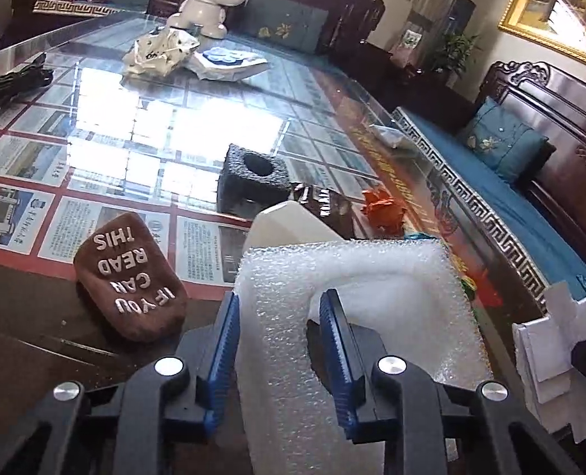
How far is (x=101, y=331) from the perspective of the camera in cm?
18.1

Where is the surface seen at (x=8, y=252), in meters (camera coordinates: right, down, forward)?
(-0.198, 0.014, 0.181)

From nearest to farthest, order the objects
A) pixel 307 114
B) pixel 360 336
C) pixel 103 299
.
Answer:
1. pixel 360 336
2. pixel 103 299
3. pixel 307 114

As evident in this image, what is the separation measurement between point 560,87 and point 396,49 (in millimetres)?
1094

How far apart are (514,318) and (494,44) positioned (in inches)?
87.69

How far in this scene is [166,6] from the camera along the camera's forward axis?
1.349 m

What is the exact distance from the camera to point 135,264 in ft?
0.689

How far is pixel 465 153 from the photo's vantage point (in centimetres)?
149.1

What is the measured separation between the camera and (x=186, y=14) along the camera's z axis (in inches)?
36.47

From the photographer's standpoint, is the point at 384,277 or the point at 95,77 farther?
the point at 95,77

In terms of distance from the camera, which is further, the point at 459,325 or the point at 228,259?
the point at 228,259

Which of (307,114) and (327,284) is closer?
(327,284)

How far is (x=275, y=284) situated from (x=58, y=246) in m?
0.193

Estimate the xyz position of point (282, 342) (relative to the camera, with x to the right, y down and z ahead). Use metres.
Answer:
(-0.003, 0.030, 0.096)

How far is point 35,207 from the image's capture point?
0.219 metres

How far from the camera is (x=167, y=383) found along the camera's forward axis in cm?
6.8

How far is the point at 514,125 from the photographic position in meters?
1.422

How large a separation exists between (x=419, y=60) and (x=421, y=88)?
45.2 cm

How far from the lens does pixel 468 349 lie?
109 mm

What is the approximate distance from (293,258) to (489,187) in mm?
1357

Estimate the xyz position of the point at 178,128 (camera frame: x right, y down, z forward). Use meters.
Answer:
(-0.146, -0.139, 0.407)

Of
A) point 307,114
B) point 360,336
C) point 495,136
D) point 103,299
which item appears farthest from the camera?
point 495,136

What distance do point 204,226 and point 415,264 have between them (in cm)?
20.6
